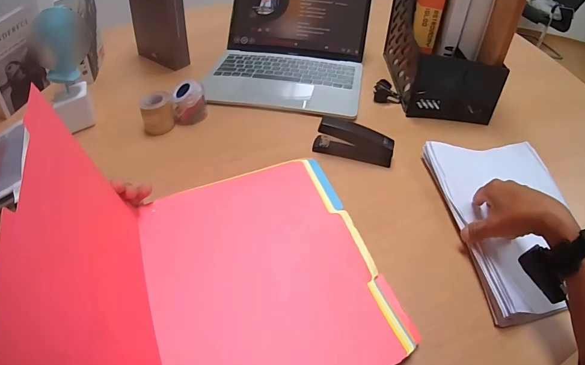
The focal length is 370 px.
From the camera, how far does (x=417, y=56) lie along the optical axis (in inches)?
23.50

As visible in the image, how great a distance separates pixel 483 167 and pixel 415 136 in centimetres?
13.1

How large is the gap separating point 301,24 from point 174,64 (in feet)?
0.94

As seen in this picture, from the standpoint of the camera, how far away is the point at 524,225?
1.110 ft

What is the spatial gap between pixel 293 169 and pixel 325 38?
1.356 feet

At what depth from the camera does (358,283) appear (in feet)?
1.25

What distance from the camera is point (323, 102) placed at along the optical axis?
0.65 meters

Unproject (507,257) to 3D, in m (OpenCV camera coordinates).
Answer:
(0.270, 0.088, 0.403)

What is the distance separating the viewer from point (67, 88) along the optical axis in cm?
57.5

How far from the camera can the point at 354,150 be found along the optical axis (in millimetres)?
544

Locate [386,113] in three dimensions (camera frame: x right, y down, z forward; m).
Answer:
(0.166, -0.125, 0.640)

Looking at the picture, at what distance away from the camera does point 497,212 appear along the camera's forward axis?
36.6 centimetres

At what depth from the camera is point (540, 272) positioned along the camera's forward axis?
1.090ft

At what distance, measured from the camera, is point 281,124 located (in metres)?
0.59

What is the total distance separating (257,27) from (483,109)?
50.2 centimetres

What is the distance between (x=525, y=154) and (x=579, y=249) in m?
0.30

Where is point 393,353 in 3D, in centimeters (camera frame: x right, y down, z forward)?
(9.7, 16.3, 31.8)

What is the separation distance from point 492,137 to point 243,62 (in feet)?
1.71
